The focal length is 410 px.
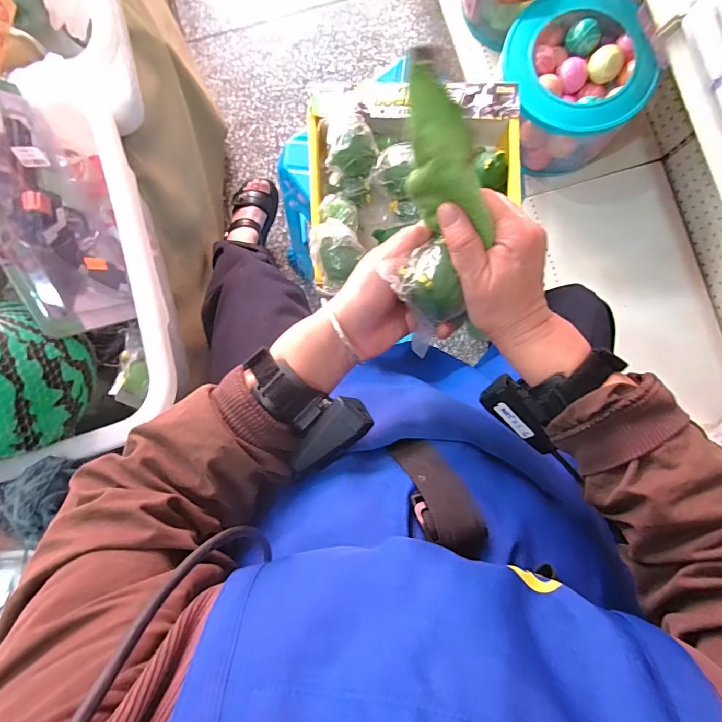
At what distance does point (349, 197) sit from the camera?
0.567 meters

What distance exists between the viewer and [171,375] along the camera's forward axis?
1.402 feet

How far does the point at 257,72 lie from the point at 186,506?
1293 millimetres

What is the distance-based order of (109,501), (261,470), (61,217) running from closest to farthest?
(109,501) → (261,470) → (61,217)

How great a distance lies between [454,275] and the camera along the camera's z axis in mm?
298

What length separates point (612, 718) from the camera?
0.485 feet

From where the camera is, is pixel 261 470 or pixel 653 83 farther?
pixel 653 83

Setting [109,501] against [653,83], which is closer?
[109,501]

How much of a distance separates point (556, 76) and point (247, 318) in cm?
79.1

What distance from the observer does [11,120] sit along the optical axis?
0.415 m

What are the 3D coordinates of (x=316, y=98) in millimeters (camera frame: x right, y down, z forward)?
(-60, -356, 557)

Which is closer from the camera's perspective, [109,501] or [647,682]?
[647,682]

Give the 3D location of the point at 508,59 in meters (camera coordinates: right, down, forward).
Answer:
(0.293, -0.599, 0.818)

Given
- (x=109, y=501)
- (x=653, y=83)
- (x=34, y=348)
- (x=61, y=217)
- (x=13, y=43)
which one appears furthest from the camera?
(x=653, y=83)

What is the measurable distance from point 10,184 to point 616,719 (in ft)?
1.890

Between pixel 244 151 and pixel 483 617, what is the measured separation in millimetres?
1229

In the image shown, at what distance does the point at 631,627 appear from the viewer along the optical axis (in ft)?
0.622

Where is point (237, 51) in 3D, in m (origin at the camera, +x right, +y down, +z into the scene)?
(-0.352, -0.878, 1.166)

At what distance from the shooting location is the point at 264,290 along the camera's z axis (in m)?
0.595

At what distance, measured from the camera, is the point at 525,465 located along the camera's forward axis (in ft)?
1.095

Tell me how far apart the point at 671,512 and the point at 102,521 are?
34.4 cm

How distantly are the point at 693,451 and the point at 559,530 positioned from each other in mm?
98

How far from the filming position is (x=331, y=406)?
310mm
